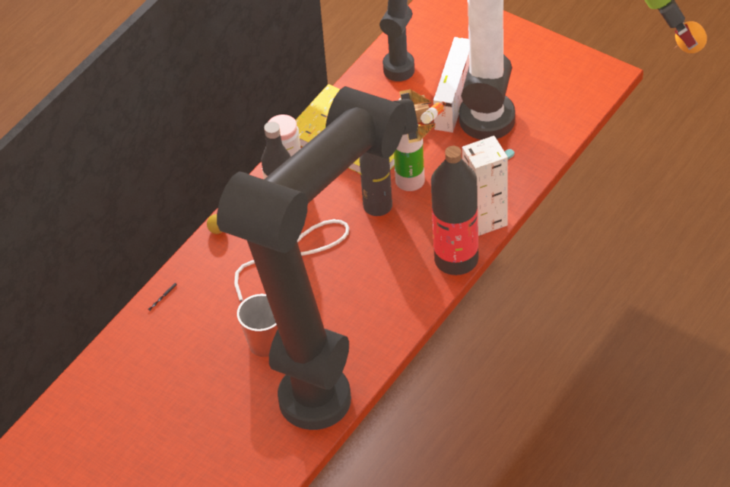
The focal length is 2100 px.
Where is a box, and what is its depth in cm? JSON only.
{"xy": [452, 85], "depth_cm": 434.7}
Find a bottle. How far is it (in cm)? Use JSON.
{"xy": [455, 214], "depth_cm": 399.8}
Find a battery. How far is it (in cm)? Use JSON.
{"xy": [432, 112], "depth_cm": 403.3}
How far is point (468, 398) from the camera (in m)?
4.77
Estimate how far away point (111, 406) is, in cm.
397.5
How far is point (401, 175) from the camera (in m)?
4.26
